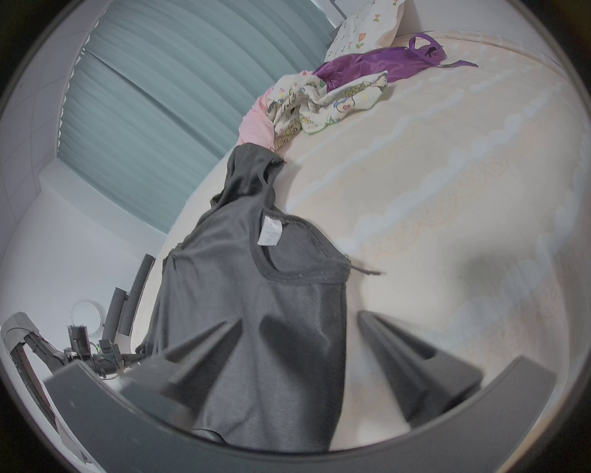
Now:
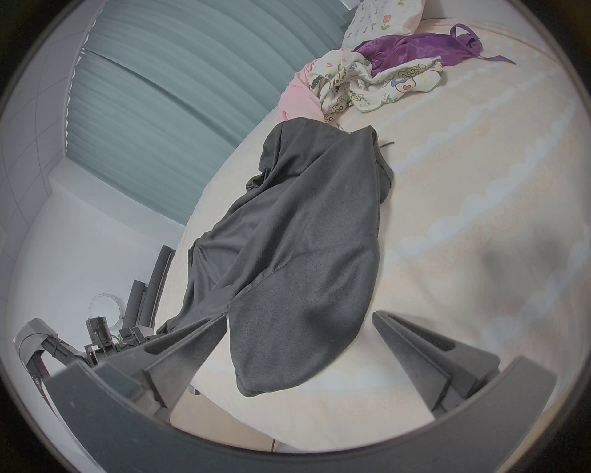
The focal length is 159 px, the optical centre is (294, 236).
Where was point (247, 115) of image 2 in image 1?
[232, 129]
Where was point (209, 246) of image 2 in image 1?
[179, 257]
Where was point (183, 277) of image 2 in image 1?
[156, 286]
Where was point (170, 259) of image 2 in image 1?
[151, 267]
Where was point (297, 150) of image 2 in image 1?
[241, 172]
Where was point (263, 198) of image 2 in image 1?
[218, 215]
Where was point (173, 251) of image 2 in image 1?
[154, 260]
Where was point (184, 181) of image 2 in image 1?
[168, 190]
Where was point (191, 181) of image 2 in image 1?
[176, 191]
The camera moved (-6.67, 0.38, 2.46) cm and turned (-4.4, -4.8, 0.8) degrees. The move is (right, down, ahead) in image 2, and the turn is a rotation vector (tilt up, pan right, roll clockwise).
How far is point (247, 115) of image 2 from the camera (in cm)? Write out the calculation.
Match in image 1: (232, 129)
Lens distortion: too large to triangulate
Estimated depth: about 124.1 cm
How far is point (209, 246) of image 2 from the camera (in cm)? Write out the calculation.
Match in image 1: (179, 257)
Lens distortion: too large to triangulate
Estimated depth: about 40.3 cm
